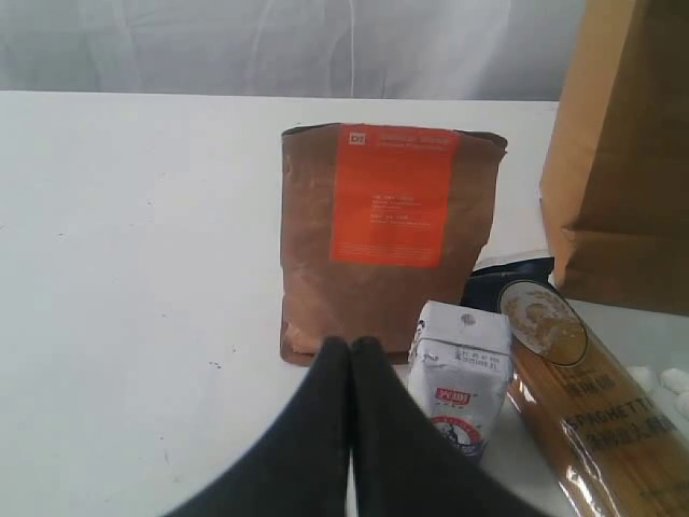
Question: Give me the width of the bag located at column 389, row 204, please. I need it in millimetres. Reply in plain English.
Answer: 119 mm, roughly.

